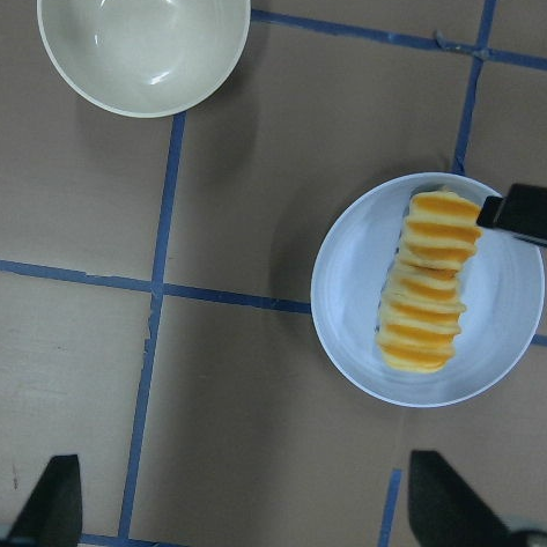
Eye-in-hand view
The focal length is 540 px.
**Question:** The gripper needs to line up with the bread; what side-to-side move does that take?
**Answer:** The lateral offset of the bread from the gripper fingertips is 16.5 centimeters to the right.

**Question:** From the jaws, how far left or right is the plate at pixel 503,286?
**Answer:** To line the gripper up with the plate at pixel 503,286, it needs to move 25.4 centimeters to the right.

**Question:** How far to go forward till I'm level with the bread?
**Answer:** Moving straight along its axis, the tool tip reaches the level of the bread after 27.7 centimeters.

